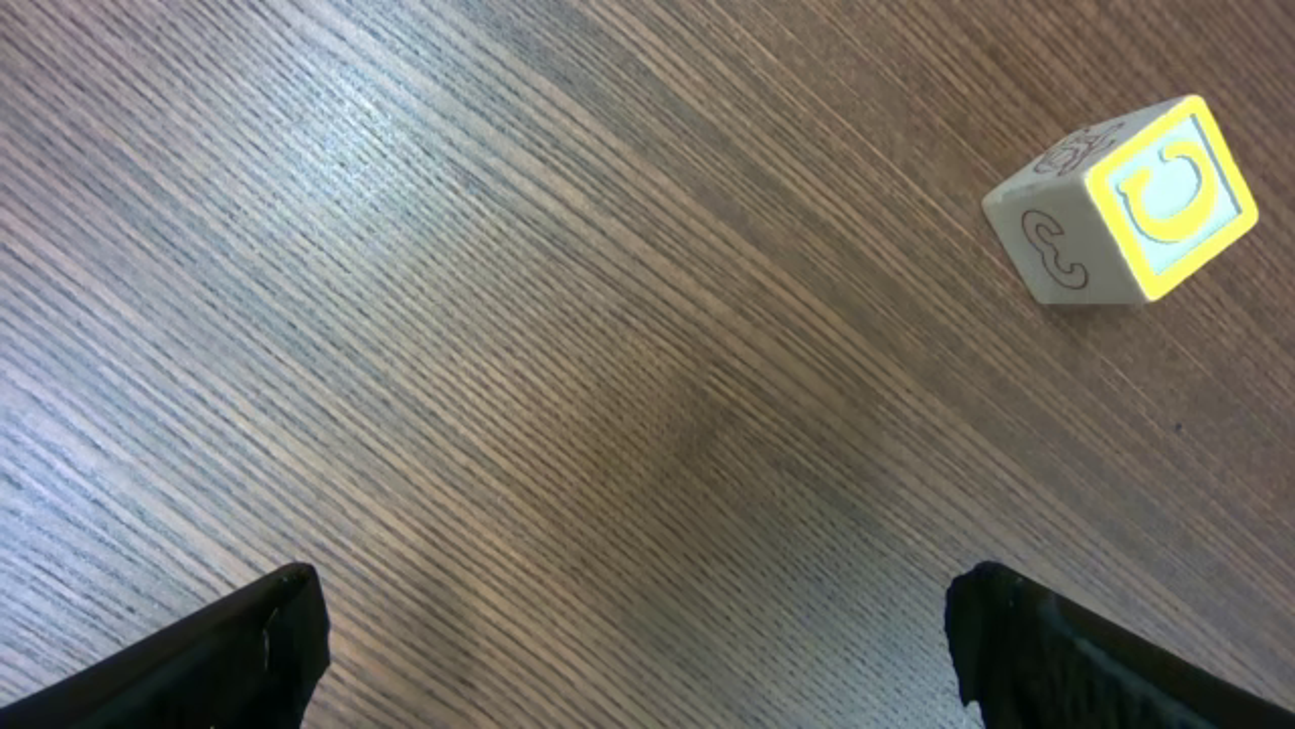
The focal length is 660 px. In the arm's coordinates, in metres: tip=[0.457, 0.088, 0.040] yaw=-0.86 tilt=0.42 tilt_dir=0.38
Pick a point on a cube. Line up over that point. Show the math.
Cube: at (1126, 205)
Where the gripper would land: (612, 503)
Offset right in the picture ~ 0.095 m
Offset up in the picture ~ 0.063 m
Picture right, in the arm's axes = (cos(yaw), sin(yaw)) = (cos(-0.86), sin(-0.86)) = (0.652, -0.758)
Picture up, in the arm's axes = (-sin(yaw), cos(yaw)) = (0.758, 0.652)
Move = offset right * picture right + offset up * picture up = 0.095 * (0.652, -0.758) + 0.063 * (0.758, 0.652) = (0.110, -0.031) m
New position = tip + move = (0.457, 0.088) + (0.110, -0.031) = (0.567, 0.057) m
Length of the move = sqrt(0.110**2 + (-0.031)**2) = 0.114 m
Lined up before moving (within 0.02 m)? 0.114 >= 0.02, so no
